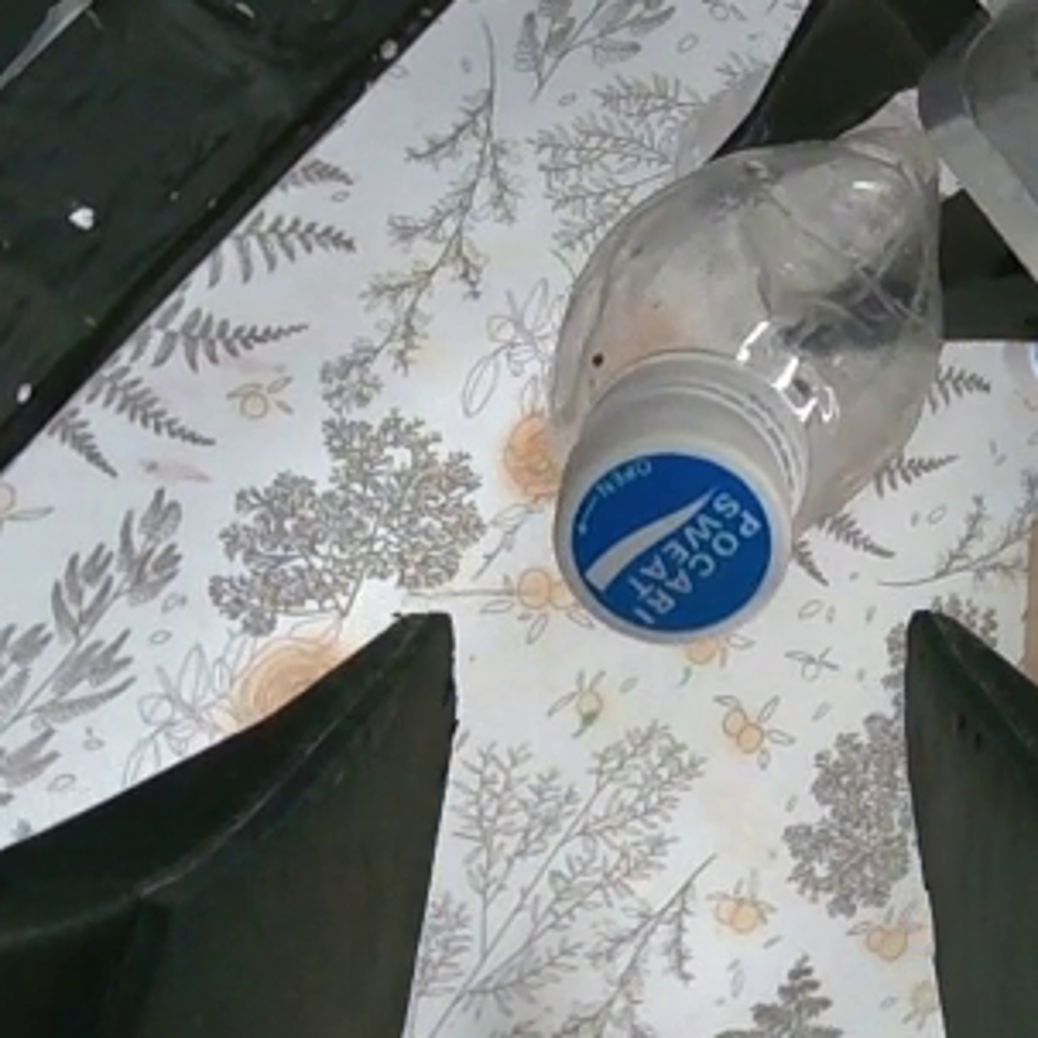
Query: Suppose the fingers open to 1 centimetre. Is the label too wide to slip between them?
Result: Yes.
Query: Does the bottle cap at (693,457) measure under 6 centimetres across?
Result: Yes.
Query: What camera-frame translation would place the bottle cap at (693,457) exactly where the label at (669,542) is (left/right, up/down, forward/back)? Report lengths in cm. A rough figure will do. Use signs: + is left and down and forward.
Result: (+0, +1, +0)
